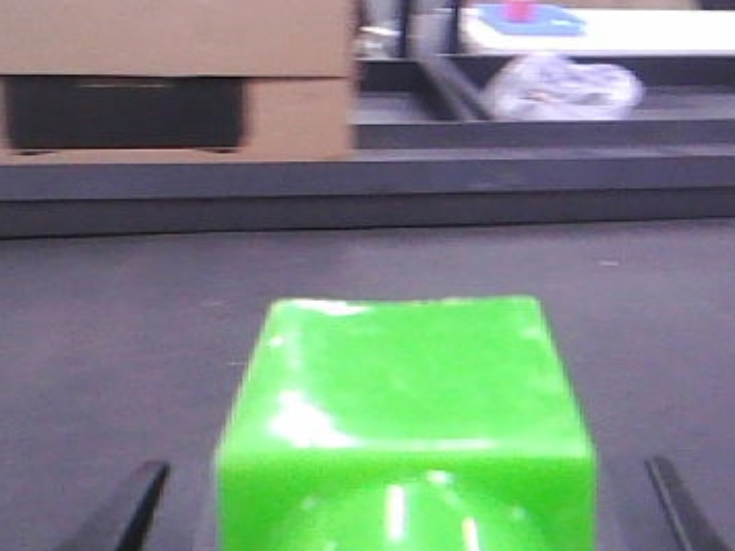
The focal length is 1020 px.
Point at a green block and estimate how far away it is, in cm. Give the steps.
Pixel: (404, 404)
Edges: (220, 537), (593, 537)
Size in pixels = 593 - 220 = 373 px
Physical size: about 3.4 cm
Depth = focal length * physical size / size in pixels = 1020 * 3.4 / 373 = 9.3 cm
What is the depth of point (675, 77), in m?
2.097
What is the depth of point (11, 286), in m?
0.921
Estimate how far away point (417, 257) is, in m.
1.021
